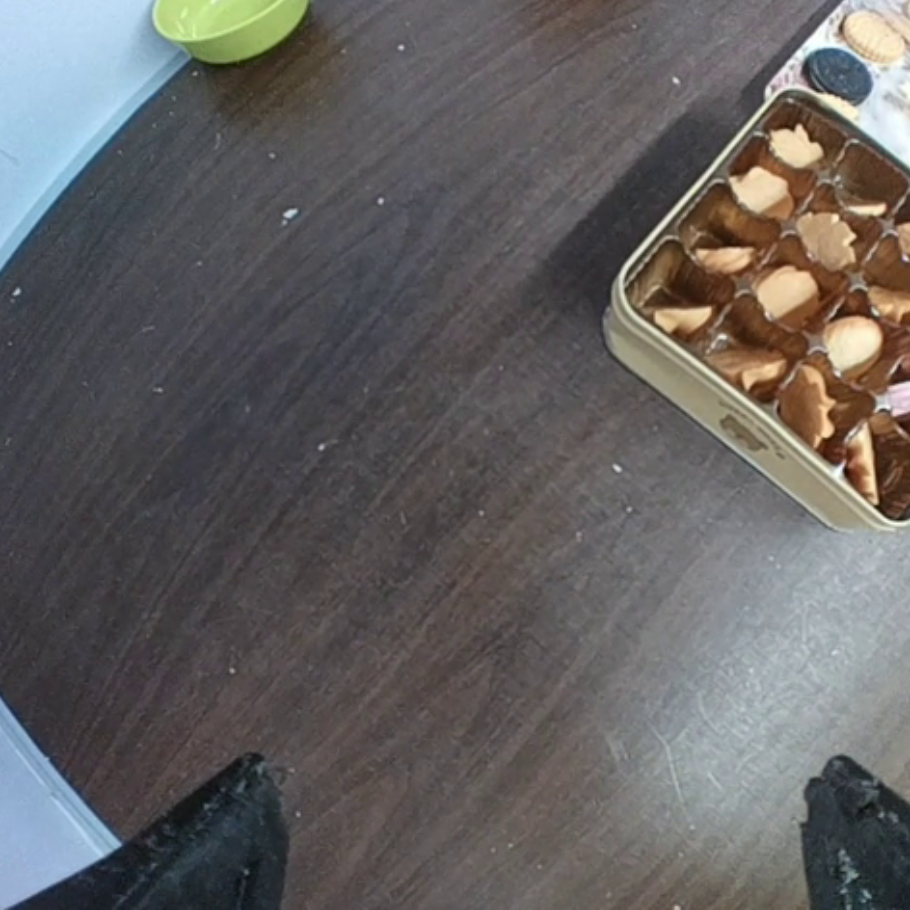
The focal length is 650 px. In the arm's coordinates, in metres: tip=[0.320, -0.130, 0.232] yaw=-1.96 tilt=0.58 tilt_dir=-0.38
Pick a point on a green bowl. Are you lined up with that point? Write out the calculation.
Green bowl: at (257, 24)
Going straight down, the gripper lands at: (546, 642)
Error right in the picture ~ -0.180 m
Error up in the picture ~ 0.360 m
Picture right, in the arm's axes = (cos(yaw), sin(yaw)) = (cos(-1.96), sin(-1.96)) = (-0.379, -0.925)
Picture up, in the arm's axes = (-sin(yaw), cos(yaw)) = (0.925, -0.379)
Move = error right * picture right + error up * picture up = -0.180 * (-0.379, -0.925) + 0.360 * (0.925, -0.379) = (0.401, 0.030) m
Target = tip + move = (0.320, -0.130) + (0.401, 0.030) = (0.721, -0.100) m
Distance to move = sqrt(0.401**2 + 0.030**2) = 0.402 m
Lined up (within 0.02 m)? 0.402 >= 0.02, so no
